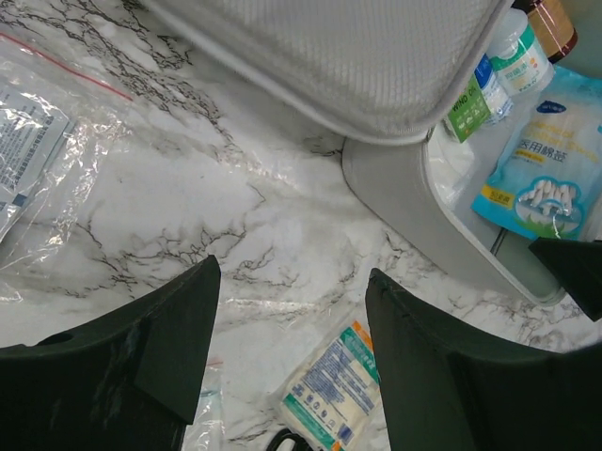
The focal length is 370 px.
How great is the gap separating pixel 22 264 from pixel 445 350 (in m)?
0.22

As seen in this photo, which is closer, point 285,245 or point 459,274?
point 285,245

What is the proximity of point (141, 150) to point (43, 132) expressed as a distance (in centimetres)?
4.8

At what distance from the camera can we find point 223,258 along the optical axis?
253 mm

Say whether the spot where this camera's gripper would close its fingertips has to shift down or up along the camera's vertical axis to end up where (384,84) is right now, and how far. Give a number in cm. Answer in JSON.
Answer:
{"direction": "up", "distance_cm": 9.5}

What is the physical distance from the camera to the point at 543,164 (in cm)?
34.5

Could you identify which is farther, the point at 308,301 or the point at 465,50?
the point at 308,301

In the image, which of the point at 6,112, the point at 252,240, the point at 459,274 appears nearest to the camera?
the point at 6,112

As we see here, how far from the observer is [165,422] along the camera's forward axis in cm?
9.6

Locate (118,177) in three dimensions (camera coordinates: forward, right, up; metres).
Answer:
(0.214, -0.109, 0.031)

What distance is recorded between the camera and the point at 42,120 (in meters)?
0.19

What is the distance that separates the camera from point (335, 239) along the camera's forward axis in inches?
11.58

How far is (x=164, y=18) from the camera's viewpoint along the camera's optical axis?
0.20 meters

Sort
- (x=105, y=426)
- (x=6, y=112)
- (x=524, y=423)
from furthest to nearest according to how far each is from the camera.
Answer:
(x=6, y=112), (x=105, y=426), (x=524, y=423)

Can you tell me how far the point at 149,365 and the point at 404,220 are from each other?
23.3 cm

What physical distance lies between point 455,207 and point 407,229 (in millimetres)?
86

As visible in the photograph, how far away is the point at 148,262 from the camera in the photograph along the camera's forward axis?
23.0cm

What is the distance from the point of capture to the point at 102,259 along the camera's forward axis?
0.711 feet

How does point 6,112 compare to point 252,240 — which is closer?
point 6,112

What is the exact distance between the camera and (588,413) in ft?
0.12

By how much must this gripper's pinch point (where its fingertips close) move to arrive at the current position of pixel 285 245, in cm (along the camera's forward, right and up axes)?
(12.5, -0.7, 0.7)

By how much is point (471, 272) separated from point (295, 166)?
17.1 cm

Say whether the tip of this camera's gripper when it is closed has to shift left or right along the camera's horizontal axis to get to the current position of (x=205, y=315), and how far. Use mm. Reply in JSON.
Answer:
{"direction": "left", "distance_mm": 29}

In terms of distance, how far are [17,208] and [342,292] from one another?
0.737 ft

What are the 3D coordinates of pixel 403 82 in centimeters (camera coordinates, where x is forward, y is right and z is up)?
(19.3, 5.2, 7.8)

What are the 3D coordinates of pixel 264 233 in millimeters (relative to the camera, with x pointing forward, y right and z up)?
(264, -28, -3)

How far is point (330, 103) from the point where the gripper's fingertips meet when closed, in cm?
9.6
